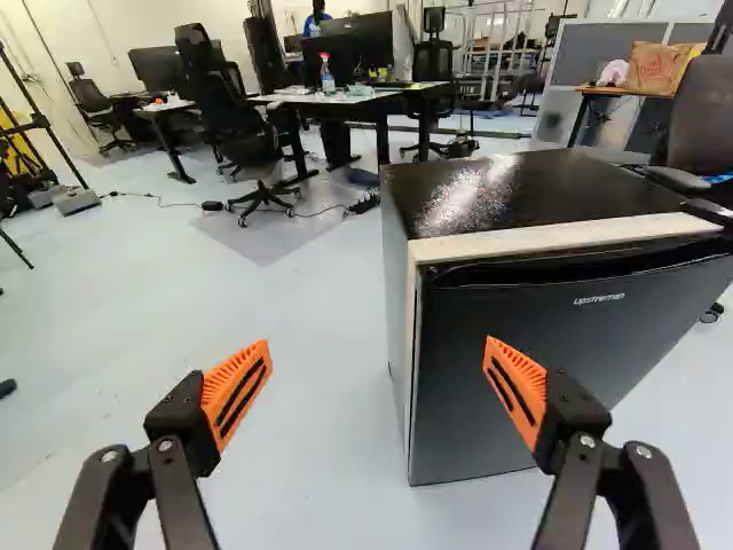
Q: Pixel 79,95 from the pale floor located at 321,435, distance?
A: 643.4 cm
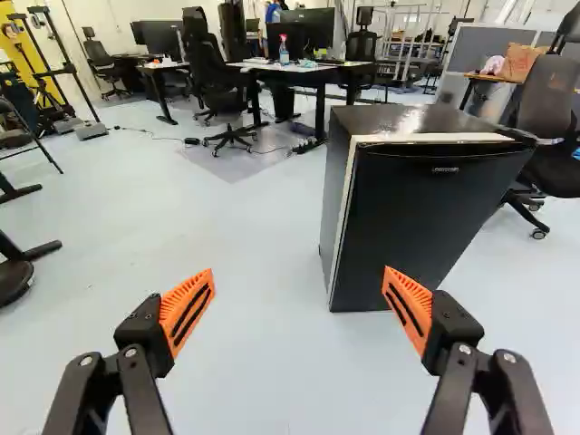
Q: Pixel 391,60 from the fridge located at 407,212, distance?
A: 606.7 cm
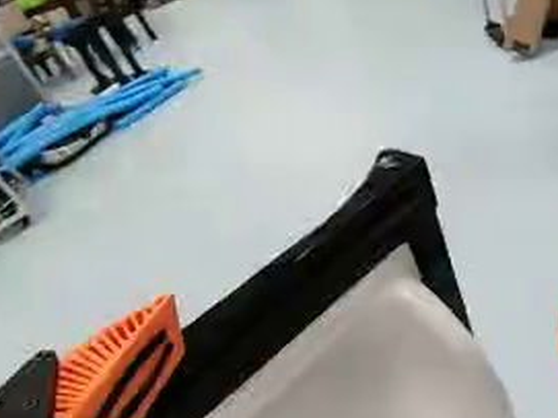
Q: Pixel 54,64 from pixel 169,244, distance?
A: 448.1 cm
